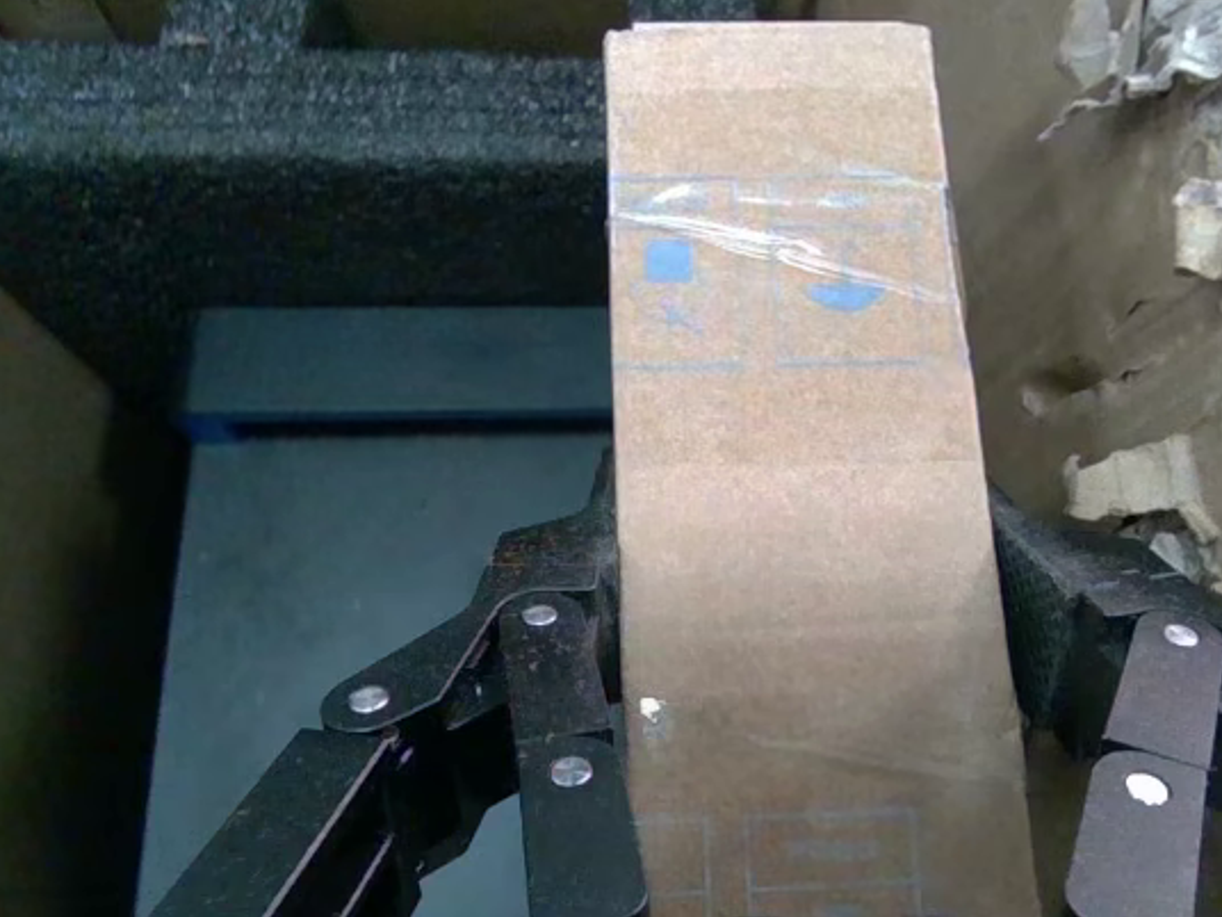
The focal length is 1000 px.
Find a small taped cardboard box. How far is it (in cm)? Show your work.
Location: (824, 726)
Edges: (618, 505), (981, 467)
Span in the image = √((981 - 618)² + (505 - 467)²) = 365 px
Physical span ≈ 4.9 cm
Distance from the camera = focal length · physical span / span in the image = 1000 · 4.9 / 365 = 13.4 cm
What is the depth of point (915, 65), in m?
0.154
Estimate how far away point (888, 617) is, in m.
0.129
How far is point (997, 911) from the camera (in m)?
0.120
